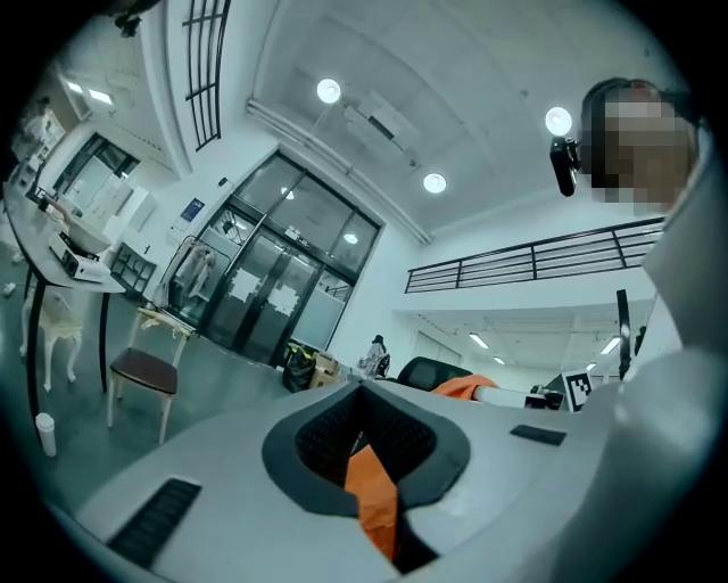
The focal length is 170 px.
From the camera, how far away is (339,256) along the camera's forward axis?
4.079 meters

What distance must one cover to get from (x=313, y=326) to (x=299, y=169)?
12.619 ft

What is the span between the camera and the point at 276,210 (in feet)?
10.927

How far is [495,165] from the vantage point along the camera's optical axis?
9.319ft

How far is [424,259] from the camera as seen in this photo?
458.4 centimetres

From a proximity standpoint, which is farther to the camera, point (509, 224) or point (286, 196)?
point (286, 196)

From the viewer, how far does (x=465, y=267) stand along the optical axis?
327.8 centimetres

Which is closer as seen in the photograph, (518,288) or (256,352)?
(518,288)

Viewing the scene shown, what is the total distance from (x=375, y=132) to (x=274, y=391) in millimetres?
5047

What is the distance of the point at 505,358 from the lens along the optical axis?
14.891ft

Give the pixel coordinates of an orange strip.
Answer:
[373,490]

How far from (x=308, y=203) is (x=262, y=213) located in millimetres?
1134

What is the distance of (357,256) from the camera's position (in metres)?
4.353

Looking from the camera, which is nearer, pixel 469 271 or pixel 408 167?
pixel 469 271

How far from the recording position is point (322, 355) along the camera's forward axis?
3086 mm

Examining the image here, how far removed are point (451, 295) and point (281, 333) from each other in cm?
343.5

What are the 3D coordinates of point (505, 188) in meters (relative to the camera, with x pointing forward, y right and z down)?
(3.092, 3.516, -2.479)

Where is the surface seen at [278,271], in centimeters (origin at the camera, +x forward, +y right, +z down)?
(326.5, -168.7, -37.0)
